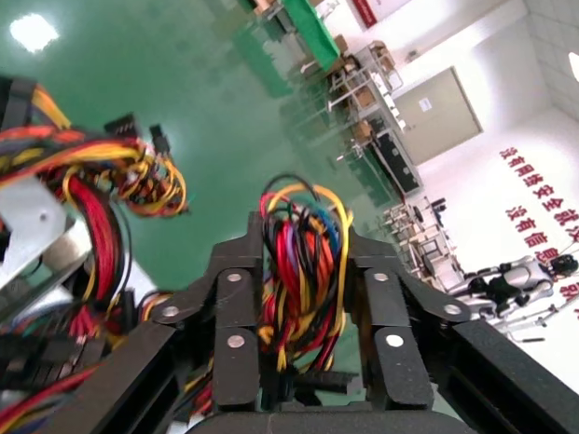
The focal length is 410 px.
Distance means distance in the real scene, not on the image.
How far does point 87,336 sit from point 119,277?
2.36 inches

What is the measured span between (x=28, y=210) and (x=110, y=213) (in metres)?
0.041

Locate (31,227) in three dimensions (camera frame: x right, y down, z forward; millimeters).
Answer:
(-129, 5, 196)

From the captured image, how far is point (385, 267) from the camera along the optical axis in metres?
0.119

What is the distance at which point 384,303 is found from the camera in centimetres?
10.3

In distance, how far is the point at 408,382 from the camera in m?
0.080

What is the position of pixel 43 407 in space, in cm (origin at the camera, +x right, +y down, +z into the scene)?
(-8.7, 6.8, 13.9)

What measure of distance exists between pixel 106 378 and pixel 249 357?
29 mm

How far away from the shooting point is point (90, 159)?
0.215m

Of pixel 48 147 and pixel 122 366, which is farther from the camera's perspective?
pixel 48 147

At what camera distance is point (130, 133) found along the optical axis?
265 mm

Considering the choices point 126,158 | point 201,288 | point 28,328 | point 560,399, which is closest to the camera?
point 560,399

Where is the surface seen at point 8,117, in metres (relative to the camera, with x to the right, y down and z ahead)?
(-0.145, -0.051, 0.203)

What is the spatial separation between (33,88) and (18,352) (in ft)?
0.491

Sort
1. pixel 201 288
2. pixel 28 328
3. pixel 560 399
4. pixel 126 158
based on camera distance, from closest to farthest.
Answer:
pixel 560 399 < pixel 201 288 < pixel 28 328 < pixel 126 158

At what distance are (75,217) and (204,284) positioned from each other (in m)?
0.156

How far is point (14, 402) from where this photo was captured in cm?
14.5

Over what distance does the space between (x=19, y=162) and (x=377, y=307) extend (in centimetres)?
16.9

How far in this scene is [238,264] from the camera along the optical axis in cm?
12.0

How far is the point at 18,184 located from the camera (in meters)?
0.198

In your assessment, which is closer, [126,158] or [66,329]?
[66,329]

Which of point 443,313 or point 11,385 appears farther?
point 11,385

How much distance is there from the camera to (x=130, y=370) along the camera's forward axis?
0.083 meters
